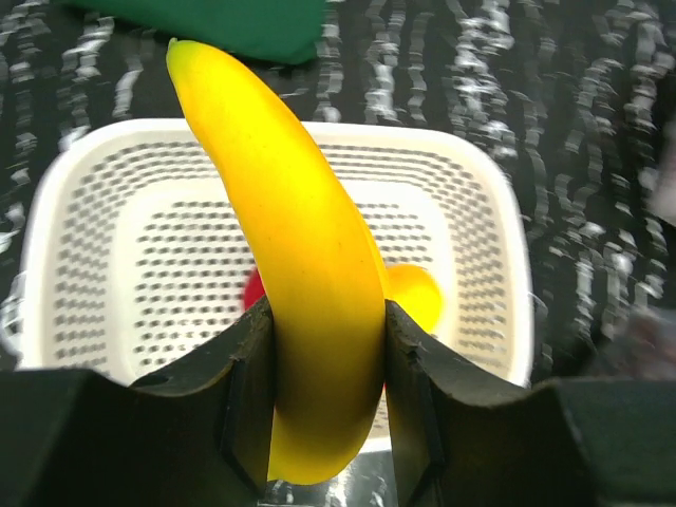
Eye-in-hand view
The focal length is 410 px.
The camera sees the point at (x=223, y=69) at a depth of 122 mm.
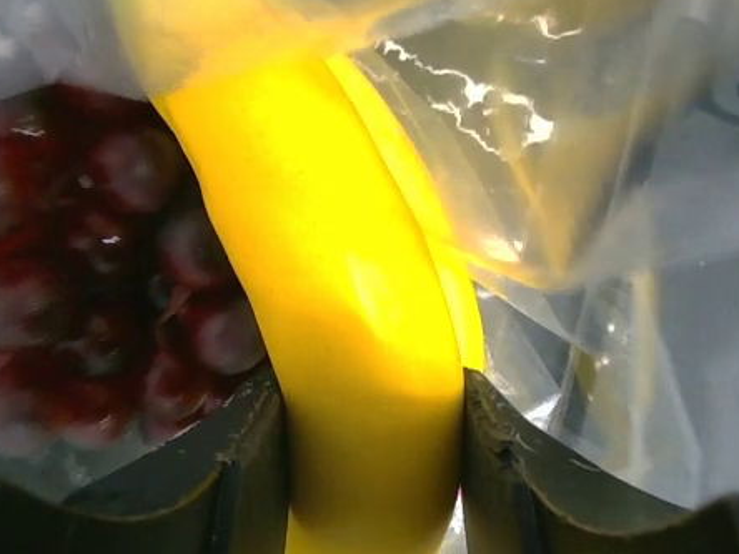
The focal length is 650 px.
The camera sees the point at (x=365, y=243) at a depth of 113 mm.
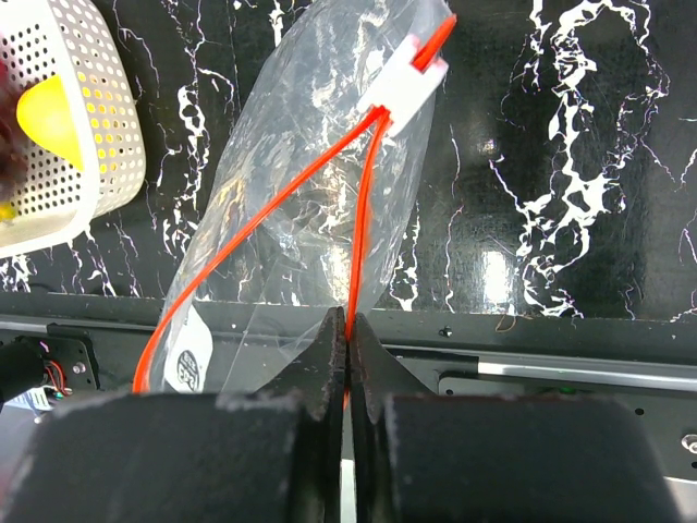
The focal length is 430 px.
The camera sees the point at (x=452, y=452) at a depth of 35 mm.
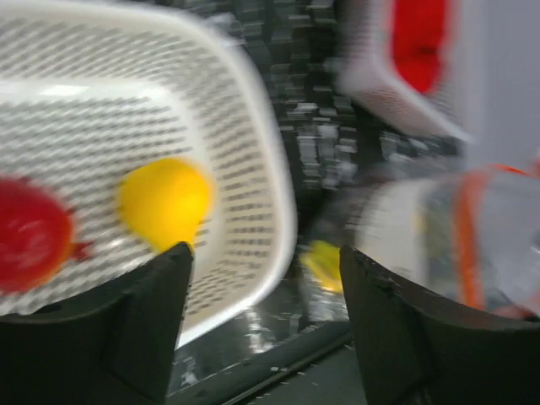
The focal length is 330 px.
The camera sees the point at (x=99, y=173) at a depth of 269 mm.
